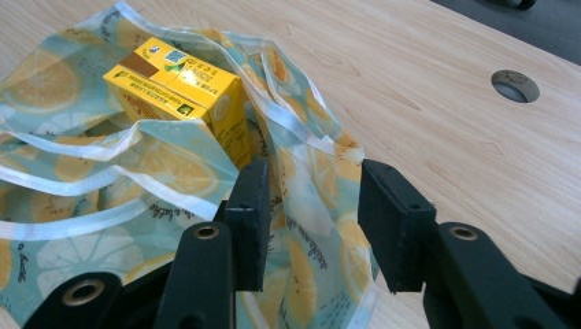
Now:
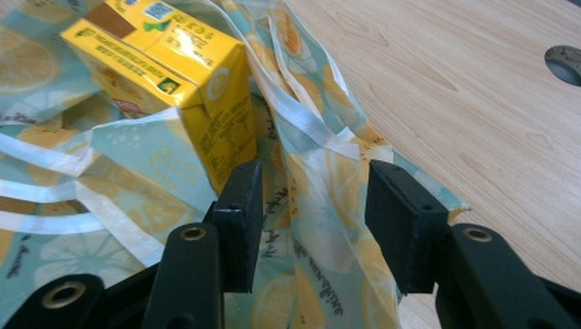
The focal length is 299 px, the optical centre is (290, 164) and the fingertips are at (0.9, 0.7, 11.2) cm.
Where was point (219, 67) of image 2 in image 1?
[222, 95]
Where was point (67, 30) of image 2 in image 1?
[108, 73]
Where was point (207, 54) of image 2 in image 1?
[213, 85]
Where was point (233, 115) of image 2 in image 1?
[232, 134]
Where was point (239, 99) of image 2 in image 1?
[236, 120]
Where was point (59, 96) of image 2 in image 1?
[82, 117]
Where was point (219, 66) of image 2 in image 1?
[222, 94]
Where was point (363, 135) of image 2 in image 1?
[340, 141]
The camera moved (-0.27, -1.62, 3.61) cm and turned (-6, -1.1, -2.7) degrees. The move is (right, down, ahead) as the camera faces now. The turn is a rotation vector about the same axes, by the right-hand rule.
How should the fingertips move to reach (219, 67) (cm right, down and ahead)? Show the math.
Same point in image 1: (222, 95)
Lens distortion: small
Corrected for the turn = (222, 95) rotated by (6, 1.1, 2.7) degrees = (230, 58)
Disparity in x = 230 − 219 = 11 px
Pixels from centre = 230 − 290 = -60 px
Depth = (focal length × move right − pixels from centre × move ahead) / disparity = (299 × (-0.27) − (-60) × 3.61) / 11 = (-80.73 − (-216.6)) / 11 = 135.87 / 11 = 12.4 cm
Right of the camera = (x − centre x) × depth / focal length = (219 − 290) × 12.4 / 299 = -2.9 cm
Down from the camera = (y − centre y) × depth / focal length = (67 − 164) × 12.4 / 299 = -4.0 cm
From the fingertips = (right, down, depth) − fingertips = (-2.9, -4.0, 12.4) − (0.9, 0.7, 11.2) = (-3.8, -4.7, 1.2) cm
Is that point where the fingertips would close? no
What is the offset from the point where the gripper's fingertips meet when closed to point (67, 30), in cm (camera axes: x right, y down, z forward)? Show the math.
Same point in image 1: (108, 73)
Lens distortion: small
Corrected for the turn = (108, 73) rotated by (6, 1.1, 2.7) degrees = (114, 30)
Disparity in x = 114 − 67 = 47 px
Pixels from centre = 114 − 290 = -176 px
Depth = (focal length × move right − pixels from centre × move ahead) / disparity = (299 × (-0.27) − (-176) × 3.61) / 47 = (-80.73 − (-635.36)) / 47 = 554.63 / 47 = 11.8 cm
Right of the camera = (x − centre x) × depth / focal length = (67 − 290) × 11.8 / 299 = -8.8 cm
Down from the camera = (y − centre y) × depth / focal length = (30 − 164) × 11.8 / 299 = -5.3 cm
From the fingertips = (right, down, depth) − fingertips = (-8.8, -5.3, 11.8) − (0.9, 0.7, 11.2) = (-9.7, -6.0, 0.6) cm
Is that point where the fingertips would close? no
